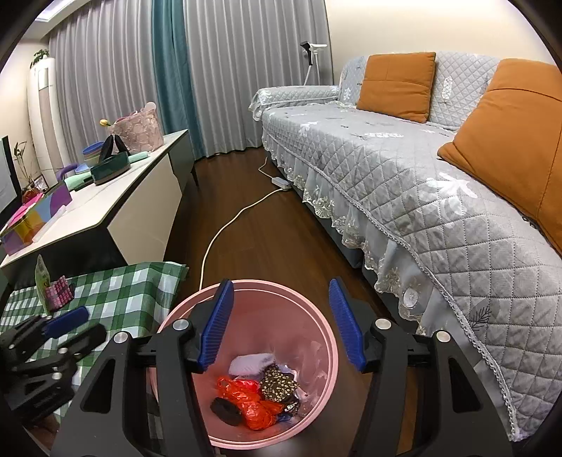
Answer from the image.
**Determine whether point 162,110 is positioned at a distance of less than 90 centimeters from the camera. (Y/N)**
N

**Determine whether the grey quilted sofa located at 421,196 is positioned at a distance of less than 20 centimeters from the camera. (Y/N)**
N

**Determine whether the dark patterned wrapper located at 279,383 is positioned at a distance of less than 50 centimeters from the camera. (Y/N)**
Y

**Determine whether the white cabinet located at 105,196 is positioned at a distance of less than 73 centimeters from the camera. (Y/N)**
Y

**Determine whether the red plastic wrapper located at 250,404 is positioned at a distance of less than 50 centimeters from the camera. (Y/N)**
Y

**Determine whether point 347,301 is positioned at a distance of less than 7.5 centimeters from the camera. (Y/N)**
N

